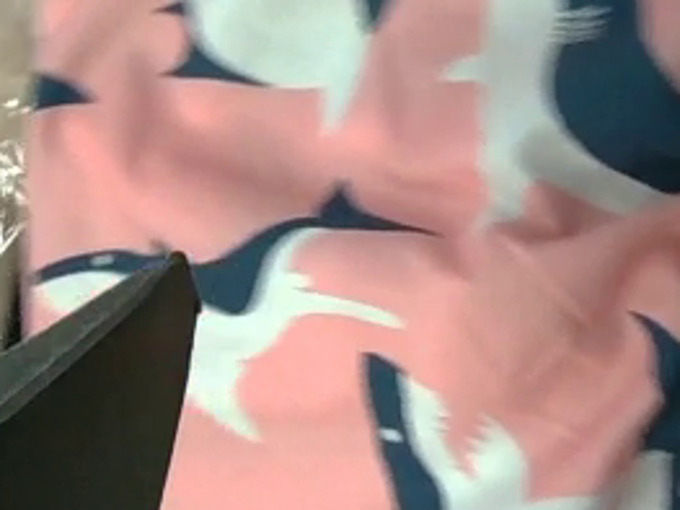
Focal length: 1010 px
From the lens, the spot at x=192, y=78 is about 12 in away.
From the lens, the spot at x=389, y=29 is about 11 in away.
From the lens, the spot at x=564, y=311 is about 9 in away.
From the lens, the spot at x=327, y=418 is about 11 in away.
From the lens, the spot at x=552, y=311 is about 9 in away.
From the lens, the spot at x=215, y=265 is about 11 in away.
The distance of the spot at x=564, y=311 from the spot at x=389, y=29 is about 4 in.
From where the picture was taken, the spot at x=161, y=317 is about 6 in away.
